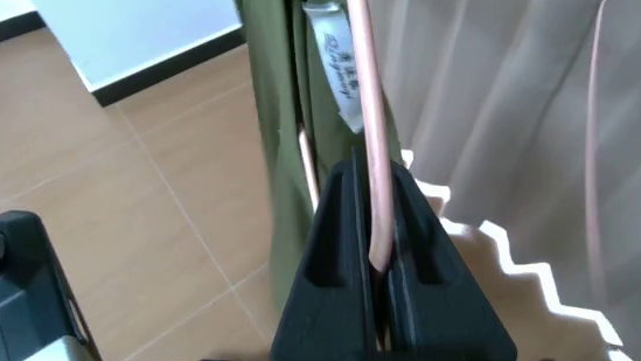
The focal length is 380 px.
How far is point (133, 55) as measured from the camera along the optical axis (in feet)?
5.605

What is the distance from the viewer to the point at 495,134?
89.8 cm

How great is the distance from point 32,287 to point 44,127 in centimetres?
146.3

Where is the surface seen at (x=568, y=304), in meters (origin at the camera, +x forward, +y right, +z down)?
(1.054, 0.719, 0.360)

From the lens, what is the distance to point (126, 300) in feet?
3.890

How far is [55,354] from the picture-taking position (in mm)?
427

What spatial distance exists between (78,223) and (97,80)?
0.676m

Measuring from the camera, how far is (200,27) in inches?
71.12

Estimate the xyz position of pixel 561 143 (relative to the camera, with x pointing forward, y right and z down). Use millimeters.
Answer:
(768, 505, -79)

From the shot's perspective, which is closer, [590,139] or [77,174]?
[590,139]

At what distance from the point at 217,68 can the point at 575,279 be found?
158.7cm

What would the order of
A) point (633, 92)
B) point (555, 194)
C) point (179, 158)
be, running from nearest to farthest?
point (633, 92) → point (555, 194) → point (179, 158)

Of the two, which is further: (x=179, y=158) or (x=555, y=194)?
(x=179, y=158)

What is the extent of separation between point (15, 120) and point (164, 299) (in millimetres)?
1147

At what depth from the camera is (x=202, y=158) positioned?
57.99 inches

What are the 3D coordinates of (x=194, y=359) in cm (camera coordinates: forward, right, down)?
(107.0, -35.1, 50.0)

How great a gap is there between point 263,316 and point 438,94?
794 millimetres

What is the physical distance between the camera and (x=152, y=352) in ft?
3.581

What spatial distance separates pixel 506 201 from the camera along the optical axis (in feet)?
3.333

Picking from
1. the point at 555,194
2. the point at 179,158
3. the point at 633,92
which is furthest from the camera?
the point at 179,158

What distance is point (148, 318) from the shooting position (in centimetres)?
114.8

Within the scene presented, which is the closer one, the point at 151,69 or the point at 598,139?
the point at 598,139

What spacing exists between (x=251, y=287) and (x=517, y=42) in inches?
37.53
